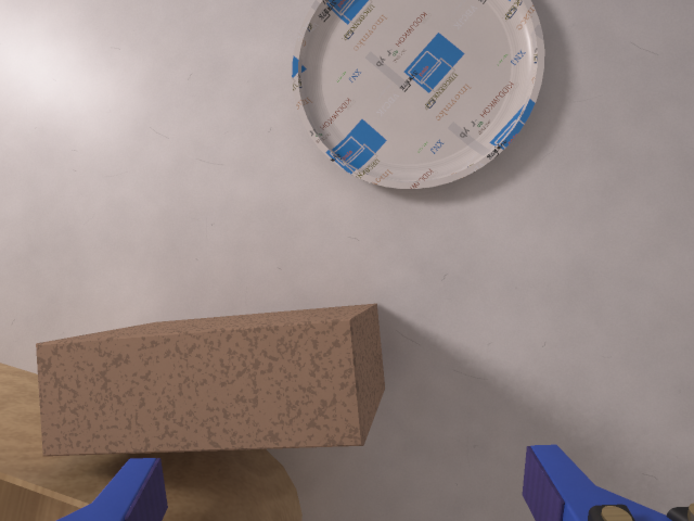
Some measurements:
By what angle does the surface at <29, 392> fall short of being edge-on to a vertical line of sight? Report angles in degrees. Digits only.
0

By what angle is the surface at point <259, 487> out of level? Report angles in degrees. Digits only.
90

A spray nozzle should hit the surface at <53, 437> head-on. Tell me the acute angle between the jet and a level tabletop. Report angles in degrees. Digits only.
90

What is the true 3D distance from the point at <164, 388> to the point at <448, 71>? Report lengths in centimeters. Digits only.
20.9

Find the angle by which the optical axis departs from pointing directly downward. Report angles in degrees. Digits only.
10

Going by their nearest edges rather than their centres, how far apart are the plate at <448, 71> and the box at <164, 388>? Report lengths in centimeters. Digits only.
6.2

